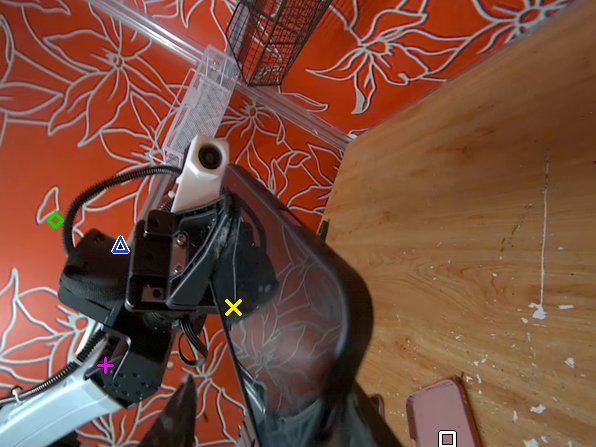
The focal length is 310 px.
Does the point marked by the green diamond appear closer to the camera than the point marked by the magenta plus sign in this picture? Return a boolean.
false

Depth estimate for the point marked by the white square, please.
32.9 cm

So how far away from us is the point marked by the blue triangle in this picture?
27.9 cm

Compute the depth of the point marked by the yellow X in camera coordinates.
15.6 cm

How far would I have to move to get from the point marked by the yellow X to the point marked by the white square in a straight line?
30.0 cm

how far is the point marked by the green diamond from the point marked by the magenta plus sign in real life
55.0 cm

